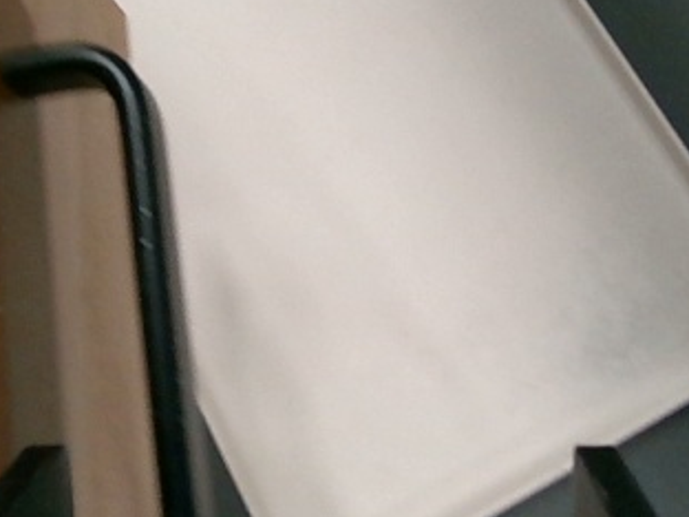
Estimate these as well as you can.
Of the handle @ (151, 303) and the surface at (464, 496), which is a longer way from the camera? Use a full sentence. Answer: Of the handle @ (151, 303) and the surface at (464, 496), the more distant from the viewpoint is the surface at (464, 496).
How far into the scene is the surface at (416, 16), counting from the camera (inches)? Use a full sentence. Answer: The depth of the surface at (416, 16) is 17.3 in.
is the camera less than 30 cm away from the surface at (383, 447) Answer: No.
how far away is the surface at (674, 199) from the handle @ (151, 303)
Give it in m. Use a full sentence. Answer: The estimated distance from the surface at (674, 199) to the handle @ (151, 303) is 0.308 m.
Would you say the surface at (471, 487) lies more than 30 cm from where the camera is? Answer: Yes.
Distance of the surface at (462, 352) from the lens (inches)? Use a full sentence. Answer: The distance from the camera to the surface at (462, 352) is 16.4 in.
